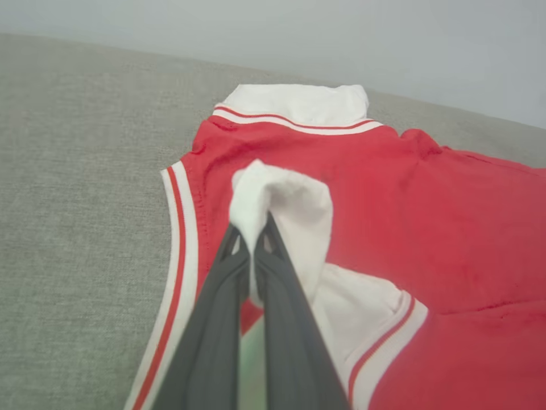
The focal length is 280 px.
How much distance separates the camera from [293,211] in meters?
0.10

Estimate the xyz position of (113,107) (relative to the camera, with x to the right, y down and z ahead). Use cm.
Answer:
(-12.8, -7.8, 21.6)

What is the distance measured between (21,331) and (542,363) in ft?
0.92

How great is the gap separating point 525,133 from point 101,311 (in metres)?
0.54

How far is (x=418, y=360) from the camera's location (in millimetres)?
148

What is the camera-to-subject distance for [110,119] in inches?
8.11

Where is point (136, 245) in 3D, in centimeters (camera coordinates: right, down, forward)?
(-7.6, 2.3, 15.3)

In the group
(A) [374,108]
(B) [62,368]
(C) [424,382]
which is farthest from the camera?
(A) [374,108]

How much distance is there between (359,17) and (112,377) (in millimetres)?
537

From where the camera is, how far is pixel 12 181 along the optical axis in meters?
0.16

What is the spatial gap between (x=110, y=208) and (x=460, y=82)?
0.67 metres

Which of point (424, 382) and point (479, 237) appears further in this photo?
point (479, 237)

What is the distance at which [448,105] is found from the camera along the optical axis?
0.59 m

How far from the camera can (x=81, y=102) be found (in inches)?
8.33

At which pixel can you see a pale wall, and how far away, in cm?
(414,39), 47.5 cm

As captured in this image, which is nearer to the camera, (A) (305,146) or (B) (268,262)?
(B) (268,262)

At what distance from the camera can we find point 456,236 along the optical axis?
0.704 ft

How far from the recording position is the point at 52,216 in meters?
0.15
